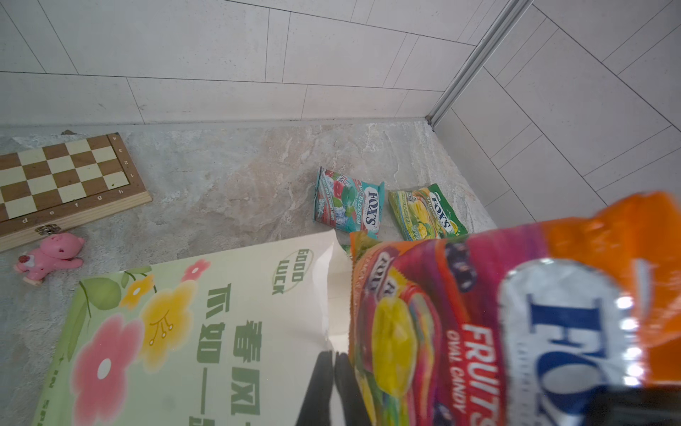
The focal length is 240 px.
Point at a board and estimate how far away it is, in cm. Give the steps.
Position in the image: (67, 184)
Opposite edges: (50, 146), (76, 226)
Size in the image = √((76 - 50)² + (226 - 146)²) = 84 px
Actual size ≈ 12.6 cm
Depth = focal length × actual size / size in the image = 240 × 12.6 / 84 = 36.0 cm
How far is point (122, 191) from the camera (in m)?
0.35
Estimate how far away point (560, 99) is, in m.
0.55
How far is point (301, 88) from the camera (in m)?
0.55
